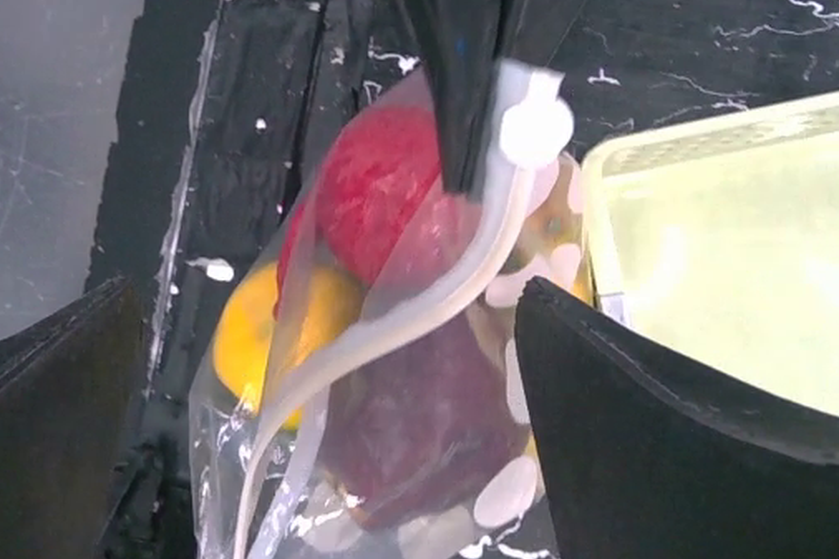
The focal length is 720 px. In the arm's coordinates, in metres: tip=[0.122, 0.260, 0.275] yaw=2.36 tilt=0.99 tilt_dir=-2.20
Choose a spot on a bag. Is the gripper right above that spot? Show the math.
Bag: at (362, 443)
Going straight down, the gripper lands at: (379, 277)
Offset right in the image ≈ 0.001 m
Offset up in the image ≈ -0.050 m
Image right, in the arm's axes = (cos(yaw), sin(yaw)) = (cos(2.36), sin(2.36)) = (-0.710, 0.704)
Image up, in the arm's axes = (-sin(yaw), cos(yaw)) = (-0.704, -0.710)
Move = offset right * image right + offset up * image up = 0.001 * (-0.710, 0.704) + (-0.050) * (-0.704, -0.710) = (0.034, 0.036) m
Target = tip + move = (0.122, 0.260) + (0.034, 0.036) = (0.156, 0.296) m
Distance to move = sqrt(0.034^2 + 0.036^2) = 0.050 m
Lined up (within 0.02 m)? 0.050 >= 0.02, so no
